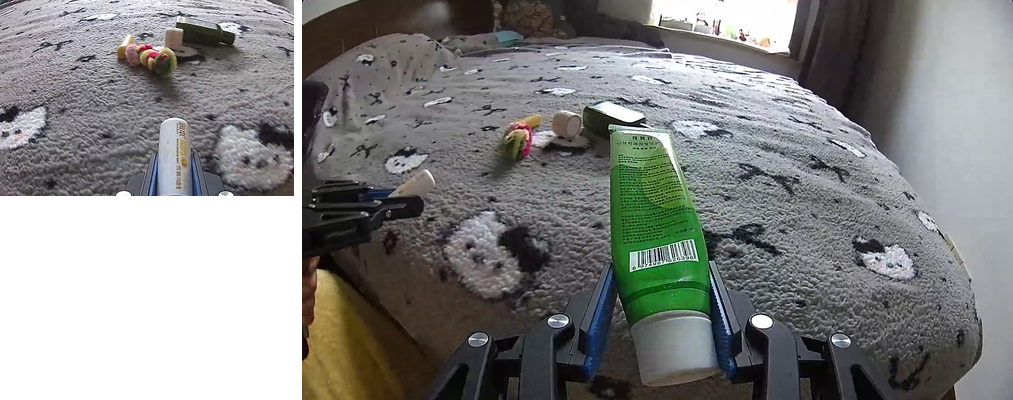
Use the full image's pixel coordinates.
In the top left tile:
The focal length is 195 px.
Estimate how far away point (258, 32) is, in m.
0.41
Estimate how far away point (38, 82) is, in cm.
20.6
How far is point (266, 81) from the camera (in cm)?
25.0
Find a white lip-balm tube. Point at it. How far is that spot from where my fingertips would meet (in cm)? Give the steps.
Where the fingertips would meet: at (175, 161), depth ≈ 13.1 cm
White lip-balm tube: at (174, 160), depth ≈ 10.3 cm
Ahead = object depth - fingertip depth = 10.3 - 13.1 = -2.8 cm
Right of the fingertips ≈ 0.0 cm
Down from the fingertips ≈ -0.8 cm
Straight-line distance = √(ahead² + right² + down²) = √((-2.8)² + 0.0² + (-0.8)²) = 2.9 cm
